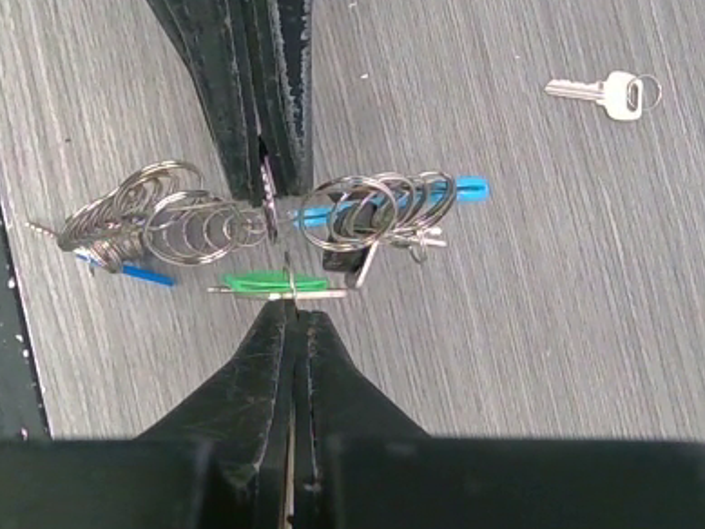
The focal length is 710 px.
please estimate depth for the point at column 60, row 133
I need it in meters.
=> 0.302 meters
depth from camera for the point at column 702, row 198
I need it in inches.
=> 14.6 inches
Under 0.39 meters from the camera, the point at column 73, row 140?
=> Yes
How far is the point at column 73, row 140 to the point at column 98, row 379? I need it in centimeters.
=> 10.6 centimeters
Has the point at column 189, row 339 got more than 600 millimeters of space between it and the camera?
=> No
